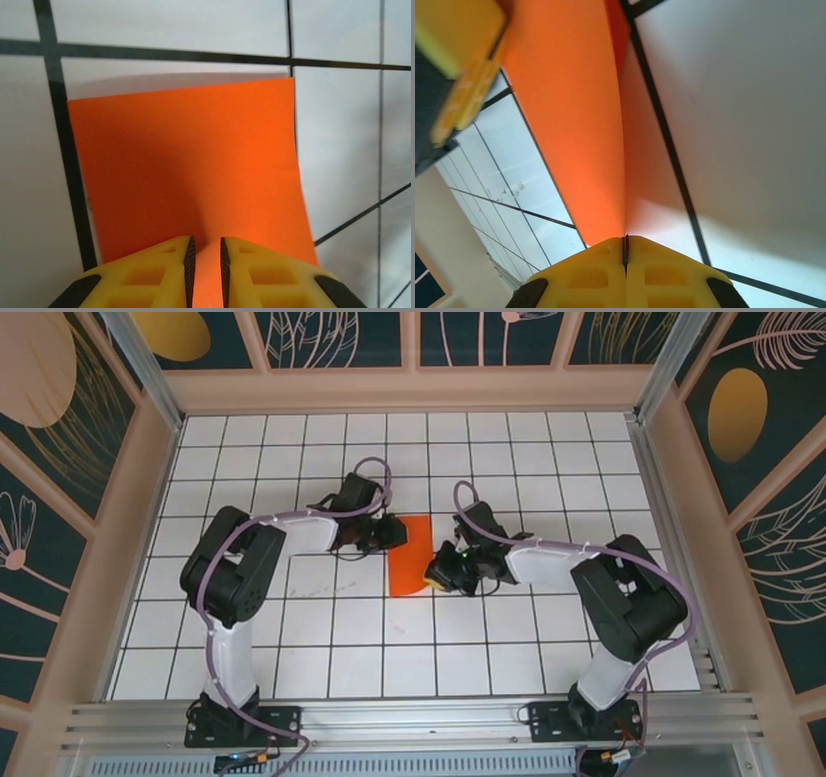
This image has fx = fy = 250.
<question>how far the sheet @ (186, 173) from gripper fingers
A rough figure will do.</question>
<answer>3 centimeters</answer>
